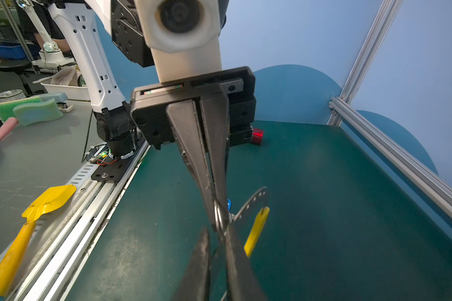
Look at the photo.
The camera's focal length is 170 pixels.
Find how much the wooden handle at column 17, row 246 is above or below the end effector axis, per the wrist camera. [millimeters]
down by 190
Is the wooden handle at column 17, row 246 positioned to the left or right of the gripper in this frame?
left
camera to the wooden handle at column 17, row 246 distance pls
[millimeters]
286
